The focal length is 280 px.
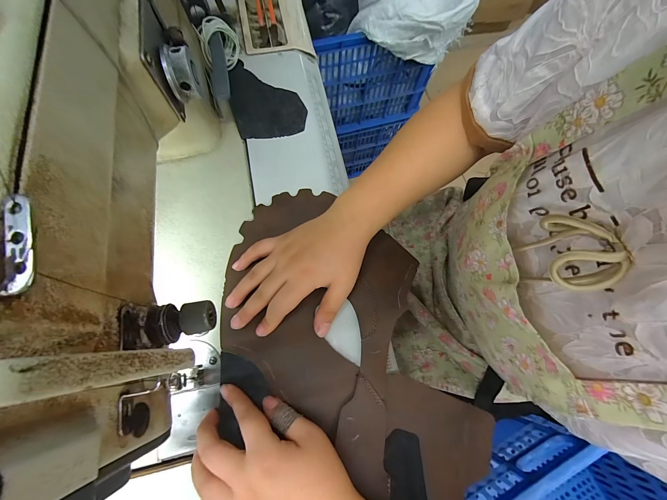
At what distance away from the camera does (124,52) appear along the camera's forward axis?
0.591 ft

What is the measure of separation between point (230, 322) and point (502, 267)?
0.840 feet

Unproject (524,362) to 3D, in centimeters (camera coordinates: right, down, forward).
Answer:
(15.6, 9.2, 23.2)

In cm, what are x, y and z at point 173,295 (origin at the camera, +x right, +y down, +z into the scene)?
(-17.2, 4.9, 30.6)

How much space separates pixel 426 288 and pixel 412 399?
0.679ft

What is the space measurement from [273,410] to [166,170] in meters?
0.30

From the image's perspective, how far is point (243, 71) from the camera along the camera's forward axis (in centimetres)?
39.7

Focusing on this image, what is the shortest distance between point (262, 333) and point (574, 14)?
1.138 feet

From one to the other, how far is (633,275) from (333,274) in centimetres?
20.8

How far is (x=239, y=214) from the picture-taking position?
13.31 inches

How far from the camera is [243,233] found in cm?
32.8

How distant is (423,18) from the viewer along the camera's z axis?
58.1 cm

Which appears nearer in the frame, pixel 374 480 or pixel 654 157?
pixel 654 157

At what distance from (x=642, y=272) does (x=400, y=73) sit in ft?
2.51

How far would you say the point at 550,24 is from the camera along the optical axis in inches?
7.96

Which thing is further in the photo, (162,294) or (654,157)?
(162,294)

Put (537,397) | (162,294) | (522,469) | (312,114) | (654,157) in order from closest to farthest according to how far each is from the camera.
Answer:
(654,157)
(537,397)
(162,294)
(312,114)
(522,469)

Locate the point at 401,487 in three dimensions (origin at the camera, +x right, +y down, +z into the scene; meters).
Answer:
(0.060, 0.210, 0.251)

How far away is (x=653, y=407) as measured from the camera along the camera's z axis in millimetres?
156

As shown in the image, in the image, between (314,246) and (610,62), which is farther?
(314,246)

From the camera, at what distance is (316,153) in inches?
14.53

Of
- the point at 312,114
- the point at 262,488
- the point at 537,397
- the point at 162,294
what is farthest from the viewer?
the point at 312,114

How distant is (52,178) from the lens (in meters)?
0.11
